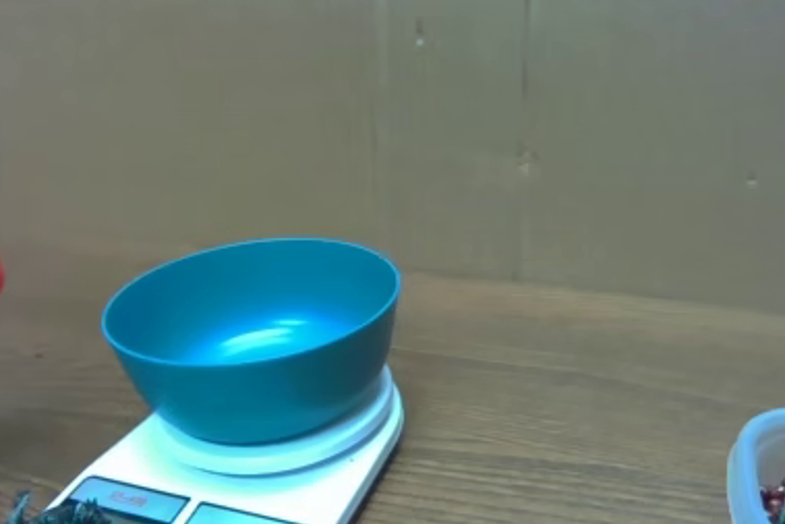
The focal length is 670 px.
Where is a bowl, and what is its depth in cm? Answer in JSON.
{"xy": [249, 328], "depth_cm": 46.0}
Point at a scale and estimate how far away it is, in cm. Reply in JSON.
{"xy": [230, 514], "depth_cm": 33.9}
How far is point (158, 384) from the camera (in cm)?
33.3
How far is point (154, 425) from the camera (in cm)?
40.5
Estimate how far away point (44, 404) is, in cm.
47.3
